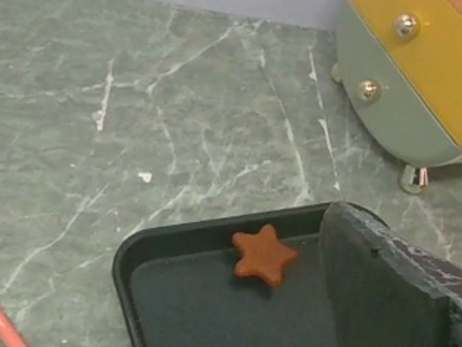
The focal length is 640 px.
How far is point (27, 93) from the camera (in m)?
0.599
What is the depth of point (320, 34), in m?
0.757
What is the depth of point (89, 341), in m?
0.442
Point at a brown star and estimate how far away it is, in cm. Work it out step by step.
Pixel: (267, 255)
Opposite edges: (240, 255), (296, 255)
Size in the image = 296 - 240 = 56 px
Real size: about 4.4 cm
Distance from the camera = focal length * real size / size in the image = 640 * 4.4 / 56 = 50.3 cm
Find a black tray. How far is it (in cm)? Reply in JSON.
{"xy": [231, 338], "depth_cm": 46.2}
